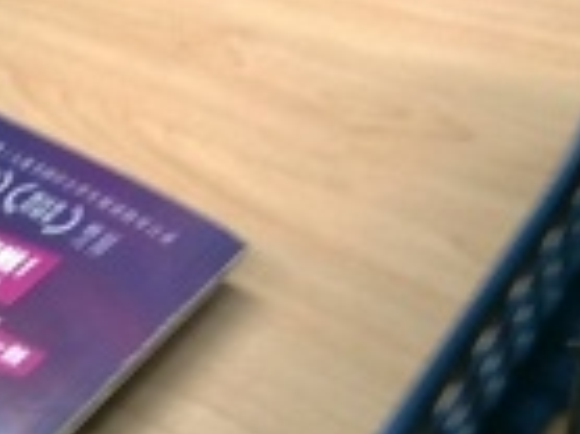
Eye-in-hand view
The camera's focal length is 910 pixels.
point [298, 231] depth (from camera) (centimeters) = 32.1
point [198, 386] depth (from camera) (centimeters) = 27.4
point [319, 427] depth (from camera) (centimeters) = 26.4
